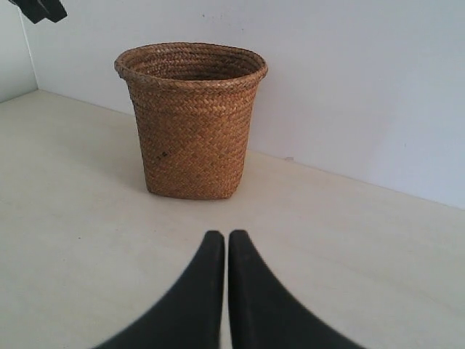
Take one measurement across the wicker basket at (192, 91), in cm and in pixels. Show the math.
Real span: about 30.9 cm
Edges: (191, 43), (191, 198)
Span in pixels = 198 - 43 = 155 px
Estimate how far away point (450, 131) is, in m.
0.61
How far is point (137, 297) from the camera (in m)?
0.48
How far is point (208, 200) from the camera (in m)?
0.67
